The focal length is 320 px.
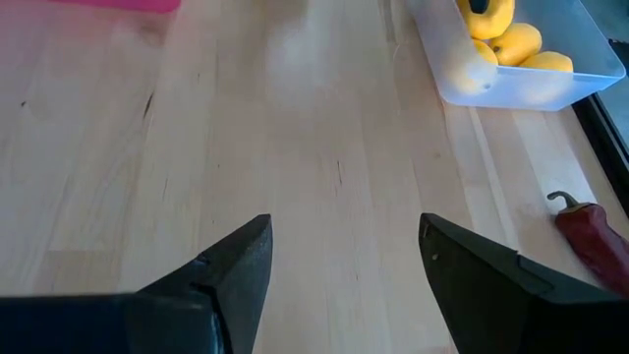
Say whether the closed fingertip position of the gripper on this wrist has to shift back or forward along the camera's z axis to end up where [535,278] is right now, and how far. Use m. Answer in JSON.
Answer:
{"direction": "back", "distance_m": 0.047}

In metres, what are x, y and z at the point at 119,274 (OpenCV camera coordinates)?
(-0.128, 0.066, 0.210)

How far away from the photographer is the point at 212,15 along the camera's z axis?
0.329 meters

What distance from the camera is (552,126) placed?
0.372 meters

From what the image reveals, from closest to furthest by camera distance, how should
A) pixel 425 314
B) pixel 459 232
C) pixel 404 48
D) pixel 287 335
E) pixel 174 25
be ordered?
pixel 459 232, pixel 287 335, pixel 425 314, pixel 174 25, pixel 404 48

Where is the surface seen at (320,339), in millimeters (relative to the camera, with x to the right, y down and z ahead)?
(5, 113, 220)

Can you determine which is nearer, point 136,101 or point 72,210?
point 72,210

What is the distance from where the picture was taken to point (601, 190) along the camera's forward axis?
0.344 metres

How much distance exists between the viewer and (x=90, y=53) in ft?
0.910

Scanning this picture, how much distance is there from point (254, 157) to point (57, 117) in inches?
6.05

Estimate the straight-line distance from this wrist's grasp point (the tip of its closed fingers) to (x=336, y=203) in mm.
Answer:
159

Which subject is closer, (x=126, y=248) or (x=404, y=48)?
(x=126, y=248)

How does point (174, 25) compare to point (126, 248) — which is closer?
point (126, 248)

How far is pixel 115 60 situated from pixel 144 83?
0.117 ft

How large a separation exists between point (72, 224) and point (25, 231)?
2.6cm

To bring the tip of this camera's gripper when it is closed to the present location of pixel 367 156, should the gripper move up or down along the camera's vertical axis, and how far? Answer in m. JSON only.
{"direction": "up", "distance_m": 0.036}

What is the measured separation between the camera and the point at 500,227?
0.964 ft

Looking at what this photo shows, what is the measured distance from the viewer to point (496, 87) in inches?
12.90

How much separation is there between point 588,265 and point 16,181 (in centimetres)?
47.3

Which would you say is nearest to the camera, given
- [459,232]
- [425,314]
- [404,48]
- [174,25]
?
[459,232]

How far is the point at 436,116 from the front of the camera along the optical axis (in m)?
0.337

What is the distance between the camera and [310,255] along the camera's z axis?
244mm

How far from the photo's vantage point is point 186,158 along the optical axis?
0.255 meters

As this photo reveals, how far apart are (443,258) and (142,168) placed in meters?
0.230

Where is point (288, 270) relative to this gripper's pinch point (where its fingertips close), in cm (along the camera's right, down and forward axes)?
(-2.9, 5.1, 12.6)

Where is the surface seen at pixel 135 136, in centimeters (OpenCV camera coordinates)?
(-14.2, -3.1, 25.3)

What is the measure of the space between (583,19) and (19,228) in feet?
1.920
